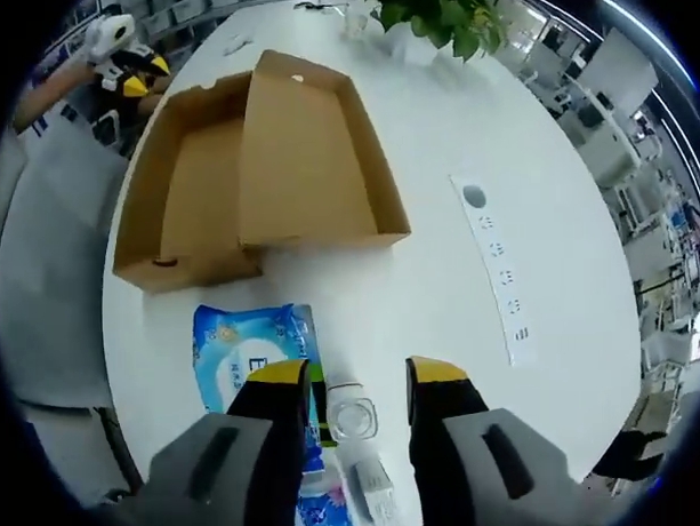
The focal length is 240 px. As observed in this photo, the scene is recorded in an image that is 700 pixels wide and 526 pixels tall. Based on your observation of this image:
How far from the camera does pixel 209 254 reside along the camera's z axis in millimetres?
174

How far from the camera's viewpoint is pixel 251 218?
187mm

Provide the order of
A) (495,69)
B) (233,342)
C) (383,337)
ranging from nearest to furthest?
(233,342) < (383,337) < (495,69)

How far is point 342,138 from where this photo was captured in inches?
11.78

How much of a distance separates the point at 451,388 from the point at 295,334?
15.7 centimetres

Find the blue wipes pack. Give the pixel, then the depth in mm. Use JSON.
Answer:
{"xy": [255, 348], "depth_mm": 201}

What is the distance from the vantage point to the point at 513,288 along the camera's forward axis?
0.912 ft

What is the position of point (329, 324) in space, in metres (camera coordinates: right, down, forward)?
(-0.022, 0.065, 0.248)

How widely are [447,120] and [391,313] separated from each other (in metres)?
0.375

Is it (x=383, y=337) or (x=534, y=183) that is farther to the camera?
(x=534, y=183)

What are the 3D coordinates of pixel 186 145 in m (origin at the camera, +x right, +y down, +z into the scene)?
(-0.281, -0.196, 0.304)

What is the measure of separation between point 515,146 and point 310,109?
424 mm

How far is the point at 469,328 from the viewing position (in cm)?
25.7

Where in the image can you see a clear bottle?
[353, 419]

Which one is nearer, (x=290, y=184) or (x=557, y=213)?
(x=290, y=184)

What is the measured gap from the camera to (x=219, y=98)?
0.906 ft

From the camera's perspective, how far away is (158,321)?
0.225m

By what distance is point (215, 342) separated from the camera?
0.642 ft

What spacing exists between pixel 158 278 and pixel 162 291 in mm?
59
